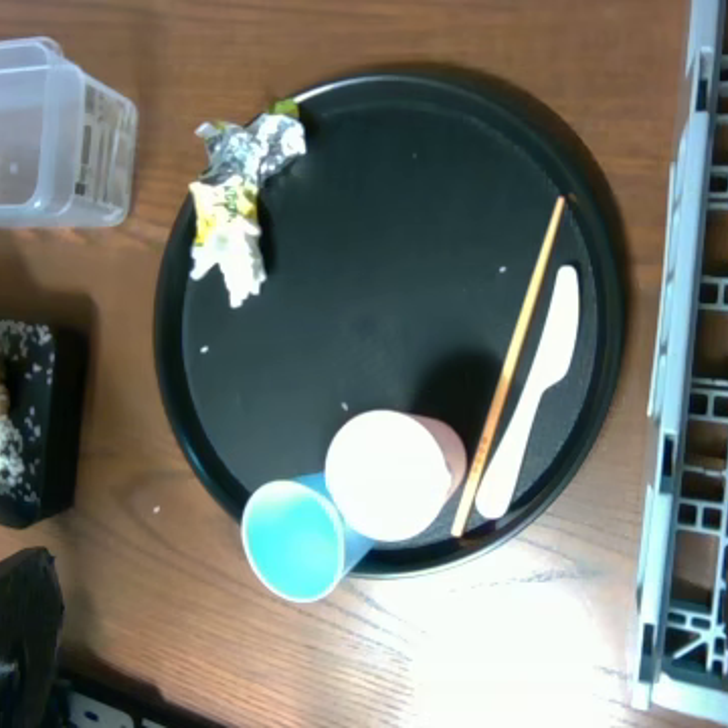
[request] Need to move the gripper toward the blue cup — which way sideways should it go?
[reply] left
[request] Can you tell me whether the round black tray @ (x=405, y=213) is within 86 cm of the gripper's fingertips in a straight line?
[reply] Yes.
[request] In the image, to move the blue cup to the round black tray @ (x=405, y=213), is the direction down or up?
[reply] up
